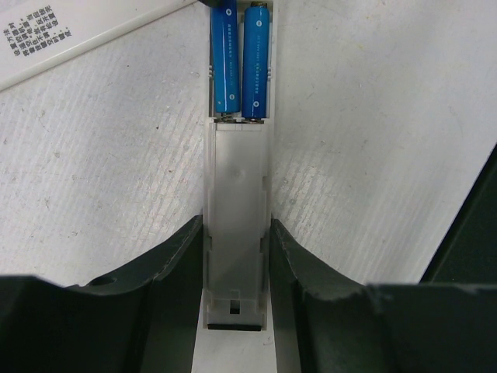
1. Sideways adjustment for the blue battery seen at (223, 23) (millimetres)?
5 to the left
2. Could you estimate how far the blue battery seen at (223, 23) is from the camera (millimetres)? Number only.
116
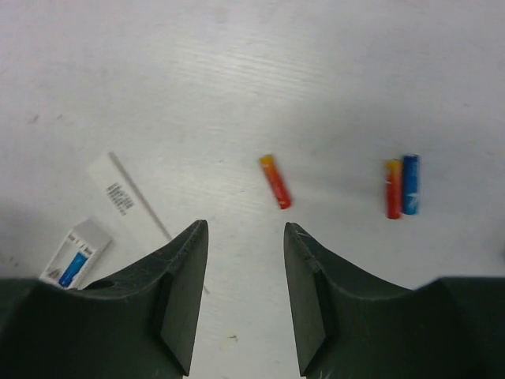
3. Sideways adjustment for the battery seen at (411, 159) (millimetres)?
114 to the right
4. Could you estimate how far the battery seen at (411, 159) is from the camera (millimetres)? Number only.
213
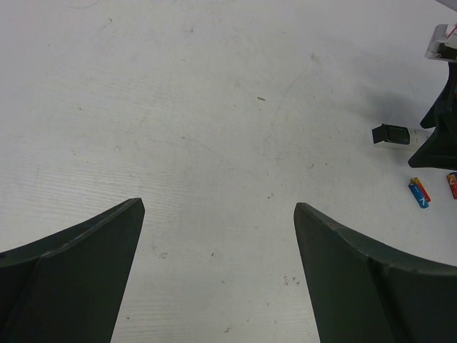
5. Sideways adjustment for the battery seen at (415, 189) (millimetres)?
299 to the right
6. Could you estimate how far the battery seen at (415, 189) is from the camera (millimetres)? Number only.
438
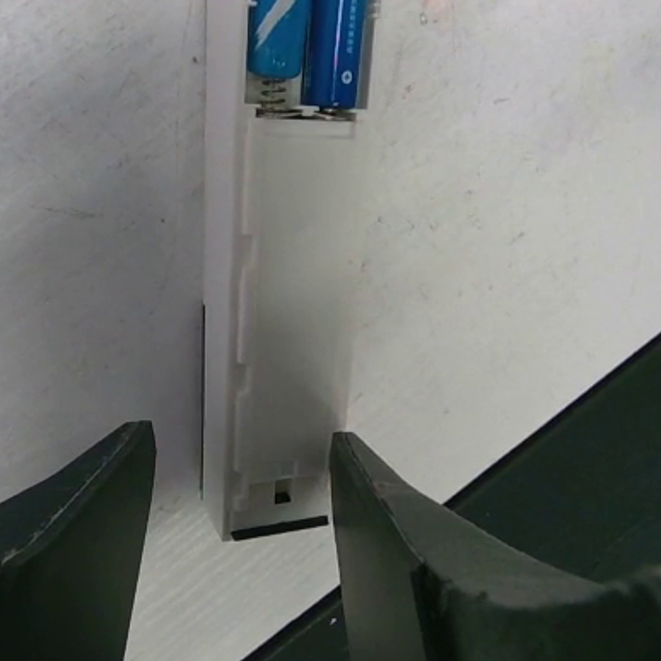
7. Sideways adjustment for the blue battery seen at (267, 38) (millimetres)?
6 to the right
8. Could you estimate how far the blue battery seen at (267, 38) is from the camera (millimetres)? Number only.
117
